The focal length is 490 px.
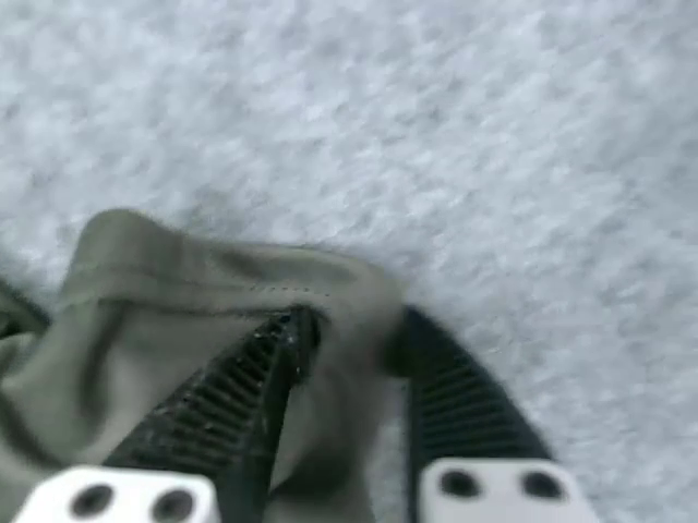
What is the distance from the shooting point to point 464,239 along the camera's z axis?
0.390 ft

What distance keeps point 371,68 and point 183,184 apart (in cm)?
5.1

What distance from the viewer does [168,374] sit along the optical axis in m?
0.122

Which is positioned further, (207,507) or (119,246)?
(119,246)

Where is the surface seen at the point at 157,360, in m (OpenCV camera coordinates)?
(-0.045, 0.025, 0.121)

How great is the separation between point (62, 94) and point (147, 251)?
0.039 metres

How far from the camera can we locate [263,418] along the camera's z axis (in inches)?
3.91

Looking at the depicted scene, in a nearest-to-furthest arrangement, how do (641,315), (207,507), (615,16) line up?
(207,507)
(615,16)
(641,315)

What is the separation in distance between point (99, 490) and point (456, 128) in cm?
9.6

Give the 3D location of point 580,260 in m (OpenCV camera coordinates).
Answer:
(0.058, 0.001, 0.122)

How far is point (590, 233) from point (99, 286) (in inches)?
4.55

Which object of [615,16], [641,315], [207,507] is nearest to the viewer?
[207,507]

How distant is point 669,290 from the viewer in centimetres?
12.4

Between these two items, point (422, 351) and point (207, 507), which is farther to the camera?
point (422, 351)

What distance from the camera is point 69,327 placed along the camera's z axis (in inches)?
4.58

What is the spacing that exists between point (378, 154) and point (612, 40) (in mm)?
53

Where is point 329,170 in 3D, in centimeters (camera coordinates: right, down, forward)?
(-0.3, -2.0, 11.5)

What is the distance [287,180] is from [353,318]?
0.037 metres

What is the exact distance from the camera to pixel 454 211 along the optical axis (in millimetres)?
116

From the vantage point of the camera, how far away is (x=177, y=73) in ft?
0.357

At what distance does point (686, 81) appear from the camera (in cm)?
10.5

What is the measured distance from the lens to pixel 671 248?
120 mm

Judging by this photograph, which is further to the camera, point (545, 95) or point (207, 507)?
point (545, 95)
